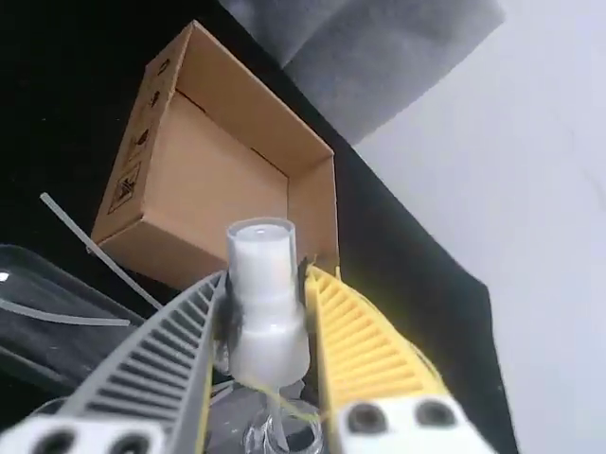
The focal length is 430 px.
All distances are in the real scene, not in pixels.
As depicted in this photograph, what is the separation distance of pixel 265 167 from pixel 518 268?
1.782ft

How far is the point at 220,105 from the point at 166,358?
10.11 inches

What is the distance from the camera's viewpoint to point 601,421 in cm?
70.7

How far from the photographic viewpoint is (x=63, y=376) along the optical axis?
185 millimetres

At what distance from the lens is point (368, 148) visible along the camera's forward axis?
23.99 inches

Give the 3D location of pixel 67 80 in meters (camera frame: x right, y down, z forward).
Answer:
(-0.129, -0.081, 0.248)

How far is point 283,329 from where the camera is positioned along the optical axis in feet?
0.388

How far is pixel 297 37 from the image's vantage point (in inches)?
16.37

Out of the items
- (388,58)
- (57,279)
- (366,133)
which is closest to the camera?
(57,279)

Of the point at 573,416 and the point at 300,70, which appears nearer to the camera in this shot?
the point at 300,70

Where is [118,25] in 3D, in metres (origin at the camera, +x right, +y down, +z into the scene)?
(-0.120, -0.135, 0.296)

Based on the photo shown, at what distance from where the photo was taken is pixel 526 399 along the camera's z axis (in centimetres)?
75.4

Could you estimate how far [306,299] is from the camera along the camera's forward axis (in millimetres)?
122

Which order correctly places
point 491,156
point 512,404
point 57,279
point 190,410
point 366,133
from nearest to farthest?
1. point 190,410
2. point 57,279
3. point 366,133
4. point 491,156
5. point 512,404

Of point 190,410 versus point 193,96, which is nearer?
point 190,410

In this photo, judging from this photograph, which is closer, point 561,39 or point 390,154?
point 561,39

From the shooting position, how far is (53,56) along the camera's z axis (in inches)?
9.70

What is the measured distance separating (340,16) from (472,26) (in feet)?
0.451

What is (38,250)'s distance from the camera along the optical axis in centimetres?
20.0

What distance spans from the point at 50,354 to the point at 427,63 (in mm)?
428

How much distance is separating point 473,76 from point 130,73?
0.491 meters

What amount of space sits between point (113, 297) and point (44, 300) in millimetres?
40

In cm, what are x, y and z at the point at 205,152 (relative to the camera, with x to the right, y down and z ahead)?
(-6.4, -5.0, 31.3)
